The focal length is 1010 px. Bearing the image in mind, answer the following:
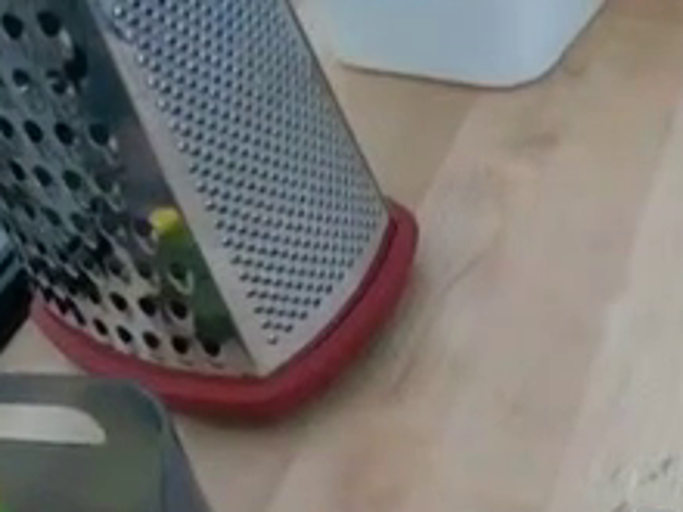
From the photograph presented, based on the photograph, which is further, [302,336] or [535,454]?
[302,336]

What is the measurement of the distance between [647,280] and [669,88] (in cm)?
11.9

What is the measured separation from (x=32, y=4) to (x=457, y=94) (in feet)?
0.81

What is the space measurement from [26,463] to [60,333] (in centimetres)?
8.7

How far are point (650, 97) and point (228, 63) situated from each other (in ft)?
0.71

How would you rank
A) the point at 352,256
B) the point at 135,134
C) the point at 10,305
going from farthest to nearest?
the point at 10,305
the point at 352,256
the point at 135,134

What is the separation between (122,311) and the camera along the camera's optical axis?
358 mm

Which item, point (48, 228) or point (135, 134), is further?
point (48, 228)

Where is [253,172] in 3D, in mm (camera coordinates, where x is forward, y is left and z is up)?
(321, 27, 25)

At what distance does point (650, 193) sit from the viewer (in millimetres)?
396

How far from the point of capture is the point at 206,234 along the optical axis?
12.49 inches

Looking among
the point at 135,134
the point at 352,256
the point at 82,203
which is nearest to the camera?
the point at 135,134

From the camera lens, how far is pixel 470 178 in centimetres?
43.6

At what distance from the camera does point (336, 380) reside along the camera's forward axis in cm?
37.0

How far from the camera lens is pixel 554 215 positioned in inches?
15.85

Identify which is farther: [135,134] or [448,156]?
[448,156]

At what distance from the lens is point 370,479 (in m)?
0.33

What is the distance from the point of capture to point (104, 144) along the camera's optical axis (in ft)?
0.99

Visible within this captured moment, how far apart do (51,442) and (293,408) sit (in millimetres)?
89

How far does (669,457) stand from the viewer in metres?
0.30

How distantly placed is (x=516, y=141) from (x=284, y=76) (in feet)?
0.50

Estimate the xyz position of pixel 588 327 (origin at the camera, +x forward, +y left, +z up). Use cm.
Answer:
(35.3, -8.8, -2.6)

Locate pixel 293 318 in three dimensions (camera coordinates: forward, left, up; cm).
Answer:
(34.8, 1.6, -2.2)
